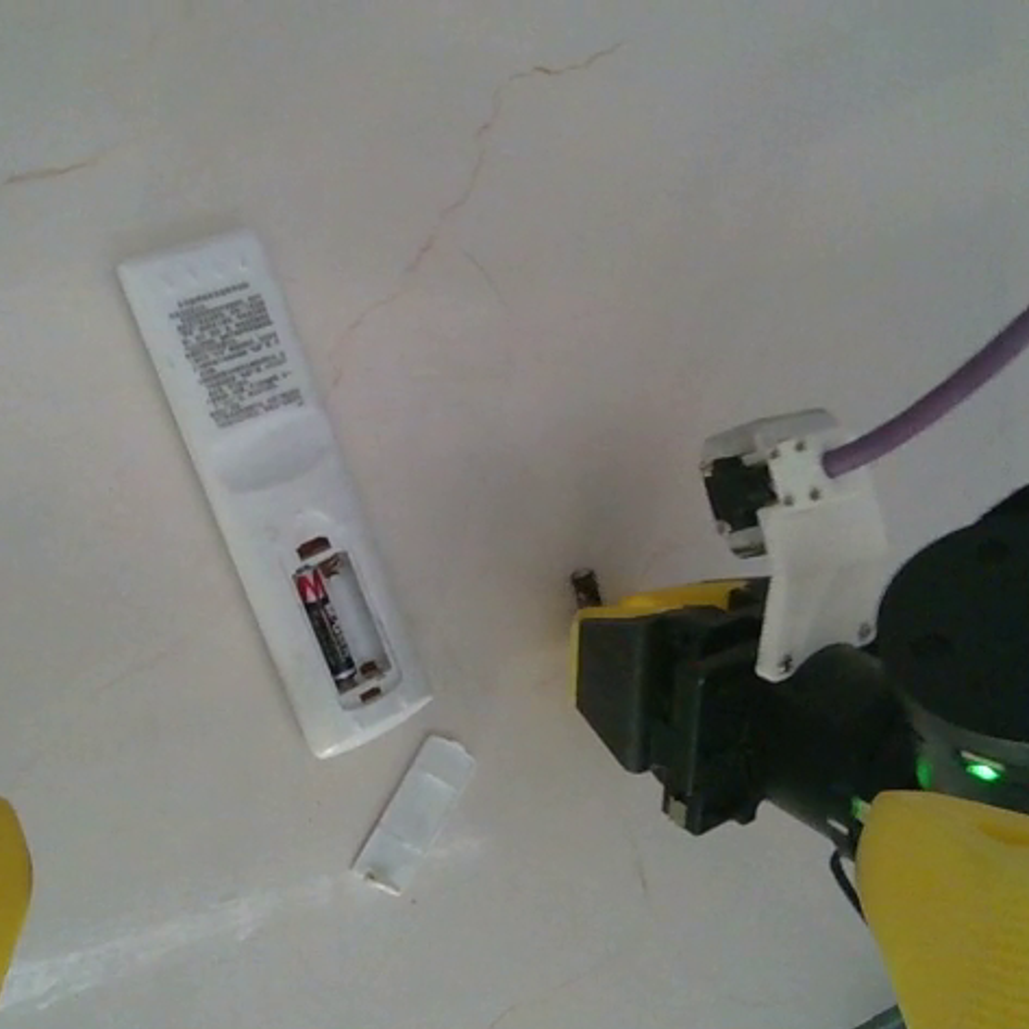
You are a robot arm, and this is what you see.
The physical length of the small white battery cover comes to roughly 6.2 centimeters.
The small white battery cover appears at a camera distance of 32.9 centimeters.
